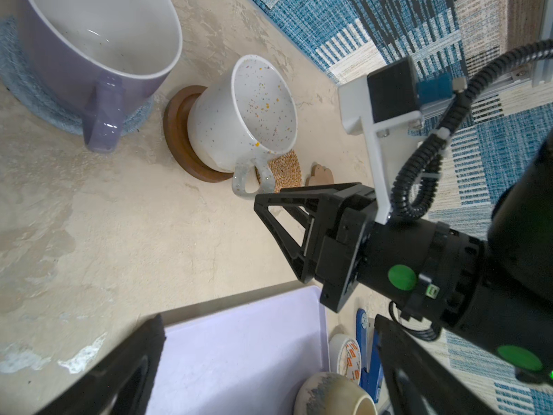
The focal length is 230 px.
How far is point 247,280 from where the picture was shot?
30.3 centimetres

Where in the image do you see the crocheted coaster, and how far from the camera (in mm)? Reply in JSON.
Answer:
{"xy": [24, 90], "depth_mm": 164}

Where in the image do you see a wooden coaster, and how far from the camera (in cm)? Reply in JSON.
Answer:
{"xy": [176, 125], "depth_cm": 24.2}

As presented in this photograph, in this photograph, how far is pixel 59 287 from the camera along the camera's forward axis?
17.2cm

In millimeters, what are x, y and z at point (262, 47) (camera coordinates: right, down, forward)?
(-24, -257, 388)

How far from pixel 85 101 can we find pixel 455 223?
0.837m

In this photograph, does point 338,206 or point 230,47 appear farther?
point 230,47

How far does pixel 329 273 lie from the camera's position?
0.149 metres

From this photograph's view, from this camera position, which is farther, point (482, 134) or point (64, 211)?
point (482, 134)

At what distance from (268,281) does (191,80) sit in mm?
264

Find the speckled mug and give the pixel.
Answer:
(242, 115)

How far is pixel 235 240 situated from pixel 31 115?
0.212m

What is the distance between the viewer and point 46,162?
0.173 meters

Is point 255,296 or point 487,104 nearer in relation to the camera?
point 255,296

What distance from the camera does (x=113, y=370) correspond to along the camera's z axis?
6.7 cm

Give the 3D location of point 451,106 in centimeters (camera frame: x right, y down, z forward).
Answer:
(9.9, -5.4, 13.2)

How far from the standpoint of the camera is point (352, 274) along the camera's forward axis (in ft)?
0.499

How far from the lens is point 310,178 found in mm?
432

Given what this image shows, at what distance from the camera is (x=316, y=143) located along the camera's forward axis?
18.79 inches

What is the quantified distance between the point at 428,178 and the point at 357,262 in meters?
0.067
